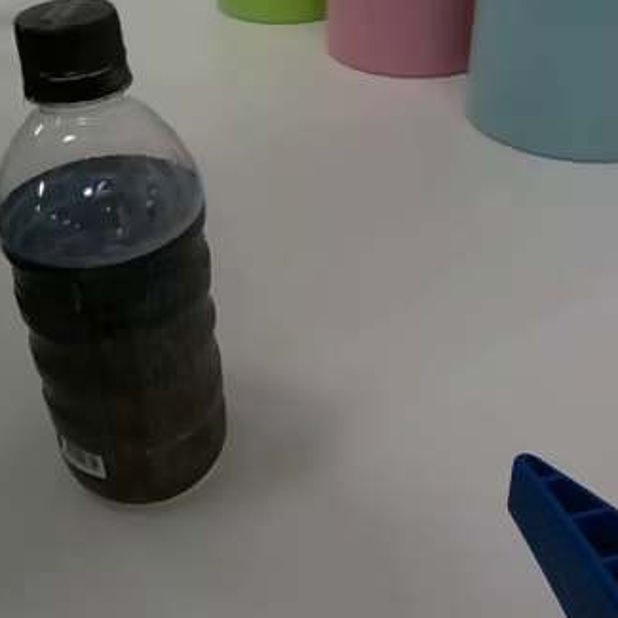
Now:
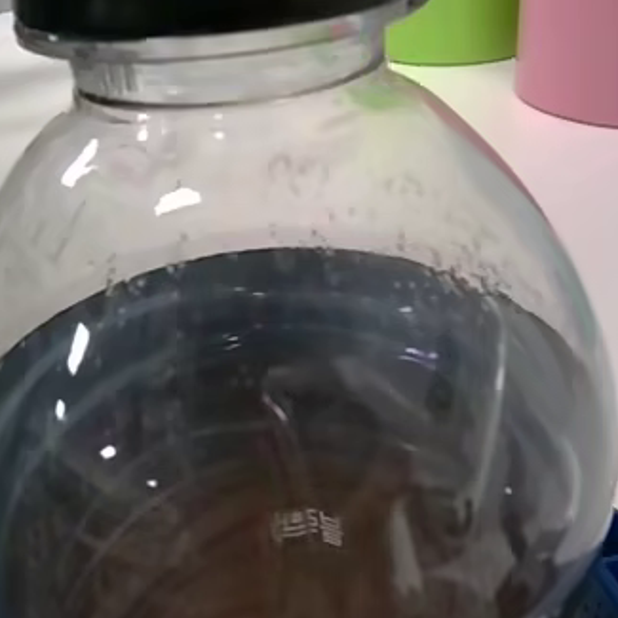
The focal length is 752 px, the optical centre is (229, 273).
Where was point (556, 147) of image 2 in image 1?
[344, 90]
